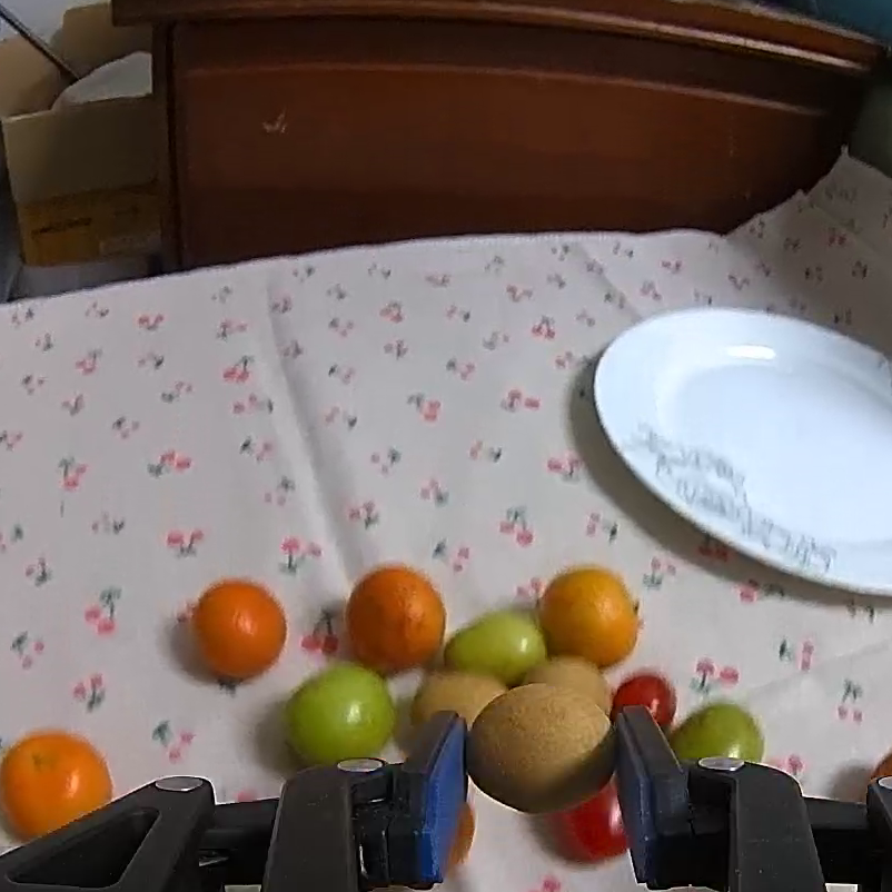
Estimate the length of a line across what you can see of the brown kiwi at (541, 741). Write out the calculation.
Real size ≈ 2.3 cm
Endpoints: (541, 684), (541, 813)
Apparent size = 813 - 684 = 129 px
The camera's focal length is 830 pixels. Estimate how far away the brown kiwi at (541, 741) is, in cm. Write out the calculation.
Depth = focal length × real size / apparent size = 830 × 2.3 / 129 = 14.8 cm
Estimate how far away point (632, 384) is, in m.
0.37
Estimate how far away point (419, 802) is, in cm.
10.8
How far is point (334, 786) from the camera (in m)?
0.10
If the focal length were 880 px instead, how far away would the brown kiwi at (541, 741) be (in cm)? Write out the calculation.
Depth = focal length × real size / apparent size = 880 × 2.3 / 129 = 15.7 cm
